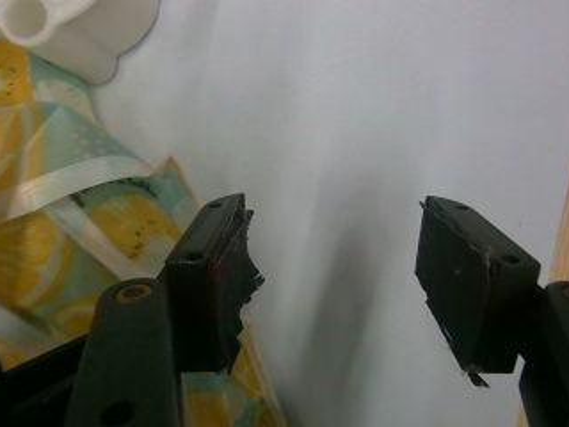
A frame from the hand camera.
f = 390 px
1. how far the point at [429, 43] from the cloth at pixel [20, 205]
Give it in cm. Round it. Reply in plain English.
approx 14 centimetres
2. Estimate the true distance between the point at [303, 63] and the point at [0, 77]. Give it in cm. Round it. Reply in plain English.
Just about 11 centimetres.
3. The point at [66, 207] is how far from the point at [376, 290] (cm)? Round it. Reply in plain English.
I get 11 centimetres.
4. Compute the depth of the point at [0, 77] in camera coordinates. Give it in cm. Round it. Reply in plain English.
The camera is 14 centimetres from the point at [0, 77].
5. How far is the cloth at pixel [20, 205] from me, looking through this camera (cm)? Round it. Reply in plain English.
10 centimetres, roughly.
